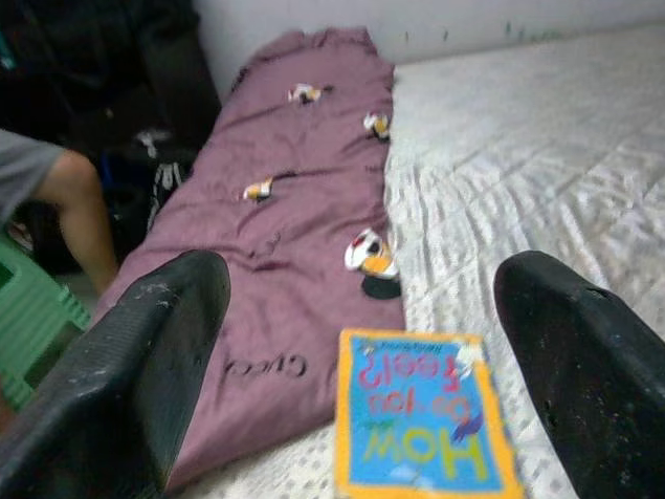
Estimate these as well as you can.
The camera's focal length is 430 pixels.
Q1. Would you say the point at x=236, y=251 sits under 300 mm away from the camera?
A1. No.

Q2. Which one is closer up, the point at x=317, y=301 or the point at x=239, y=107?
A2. point at x=317, y=301

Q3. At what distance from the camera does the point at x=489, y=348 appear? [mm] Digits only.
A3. 462

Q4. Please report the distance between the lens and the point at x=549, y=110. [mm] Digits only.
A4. 888

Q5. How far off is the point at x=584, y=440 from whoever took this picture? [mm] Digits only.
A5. 69

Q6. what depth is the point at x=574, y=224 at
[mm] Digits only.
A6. 592

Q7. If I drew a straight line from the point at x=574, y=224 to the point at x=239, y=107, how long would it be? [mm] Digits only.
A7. 866

